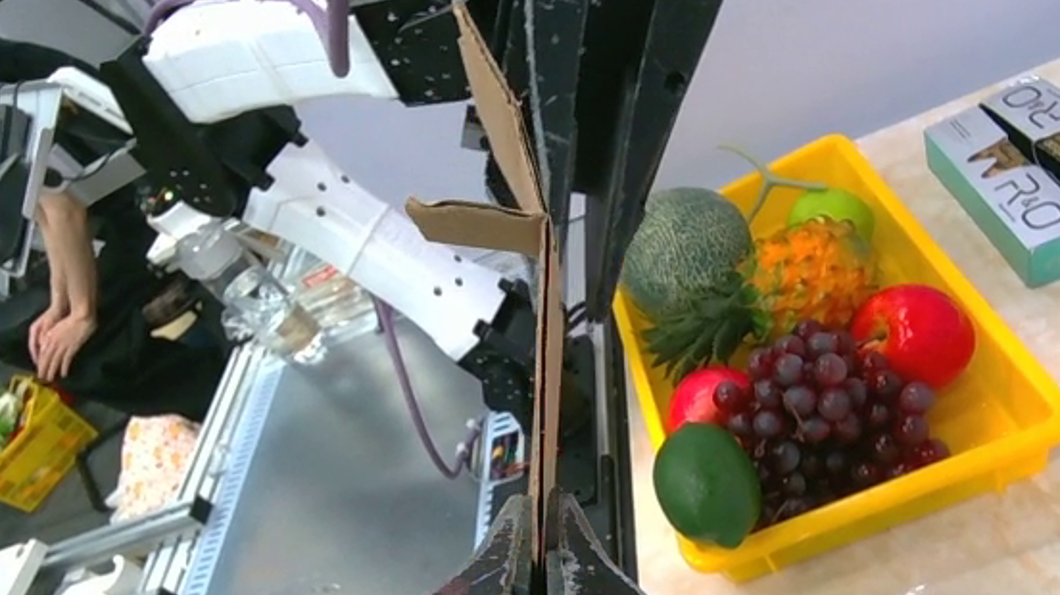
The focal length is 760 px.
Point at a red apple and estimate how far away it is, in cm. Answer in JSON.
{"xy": [915, 325], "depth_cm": 49.2}
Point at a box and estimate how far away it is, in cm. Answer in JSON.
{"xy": [1016, 204], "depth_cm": 56.3}
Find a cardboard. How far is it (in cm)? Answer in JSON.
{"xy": [482, 223], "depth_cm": 16.3}
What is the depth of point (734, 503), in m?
0.454
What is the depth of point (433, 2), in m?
0.339
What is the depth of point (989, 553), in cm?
46.4
